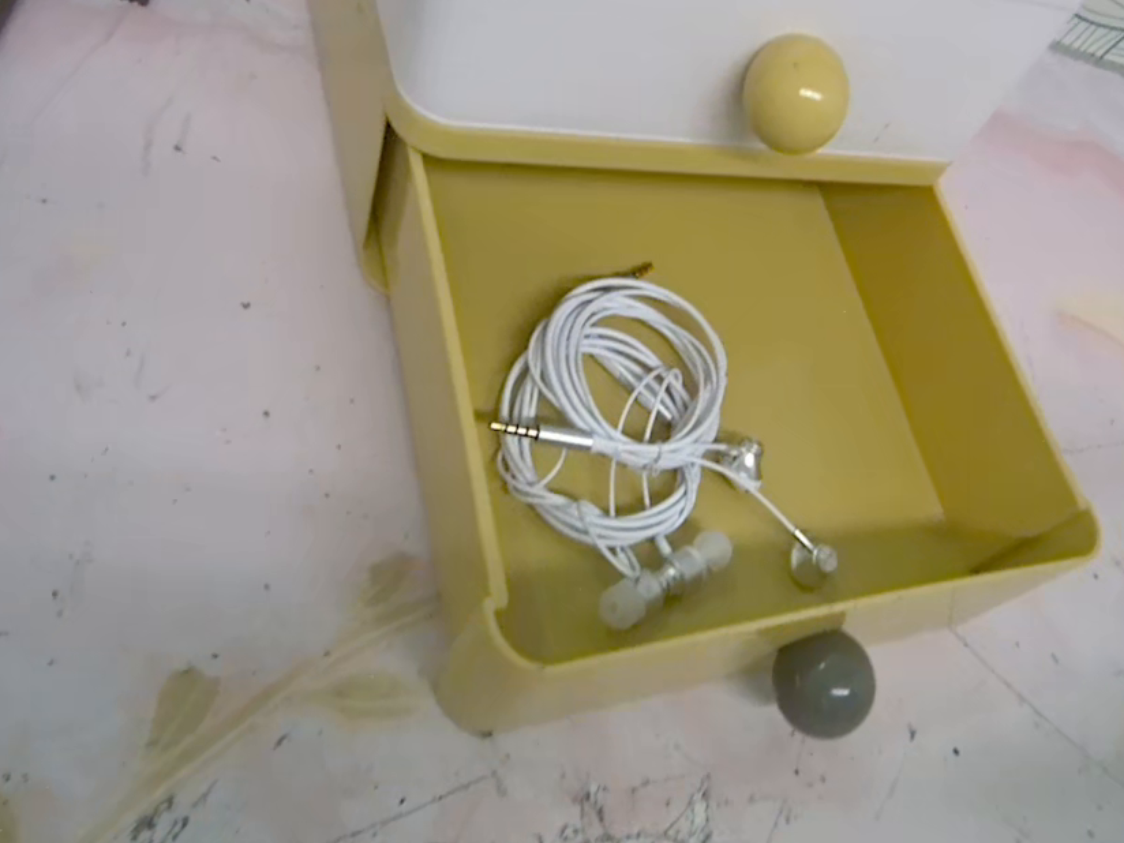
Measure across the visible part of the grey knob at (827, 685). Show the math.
Real size ≈ 2.7 cm
Edges: (778, 702), (872, 670)
Size in pixels = √((872 − 778)² + (702 − 670)²) = 99 px
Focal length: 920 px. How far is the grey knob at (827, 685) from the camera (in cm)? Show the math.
Depth = focal length × real size / size in pixels = 920 × 2.7 / 99 = 25.1 cm
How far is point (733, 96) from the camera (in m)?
0.258
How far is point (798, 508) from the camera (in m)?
0.319
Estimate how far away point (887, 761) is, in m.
0.290
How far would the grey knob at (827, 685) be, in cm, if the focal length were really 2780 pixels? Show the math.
Depth = focal length × real size / size in pixels = 2780 × 2.7 / 99 = 75.8 cm
